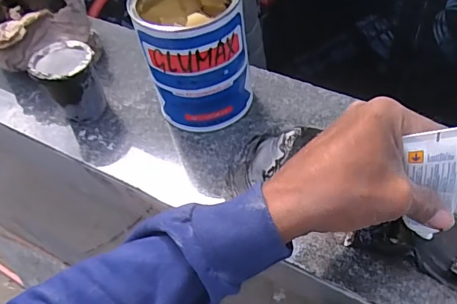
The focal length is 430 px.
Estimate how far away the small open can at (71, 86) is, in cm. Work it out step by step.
Endpoints: (75, 40), (76, 121)
True size ≈ 8.8 cm
Size in the image = √((76 − 75)² + (121 − 40)²) = 81 px
Distance from the camera = focal length × true size ÷ size in the image = 430 × 8.8 ÷ 81 = 46.7 cm
